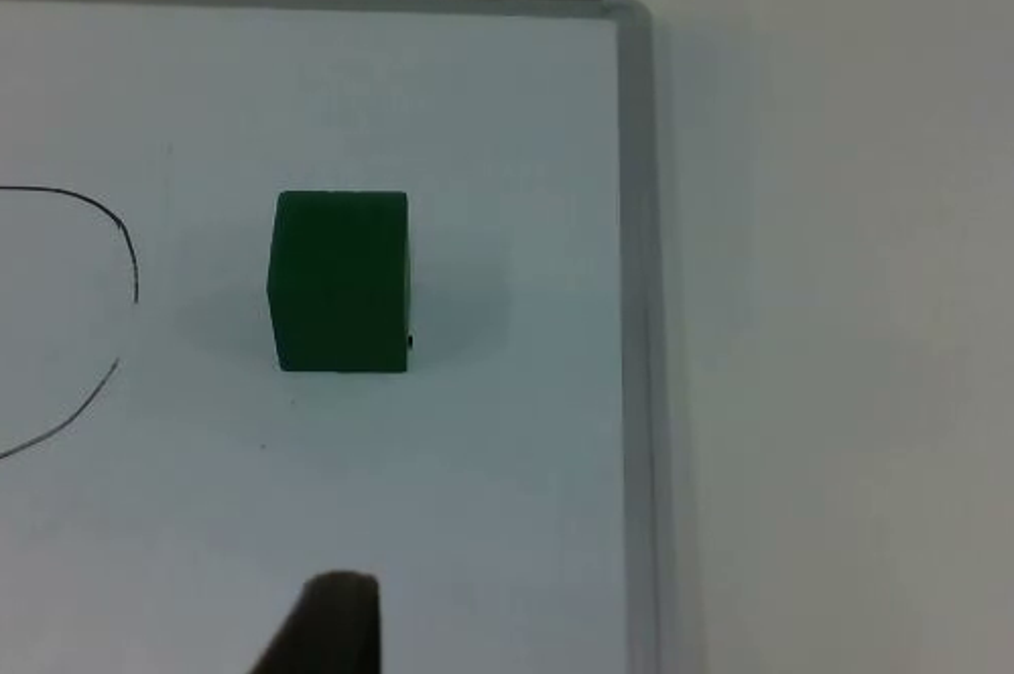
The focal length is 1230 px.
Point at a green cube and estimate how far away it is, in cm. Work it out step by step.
Location: (338, 268)
Edge pixels: (336, 369), (340, 192)
Apparent size = √((340 - 336)² + (369 - 192)²) = 177 px
Real size ≈ 6.6 cm
Depth = focal length · real size / apparent size = 1230 · 6.6 / 177 = 45.9 cm
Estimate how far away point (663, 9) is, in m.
0.619
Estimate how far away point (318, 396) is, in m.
0.465
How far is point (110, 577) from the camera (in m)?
0.419
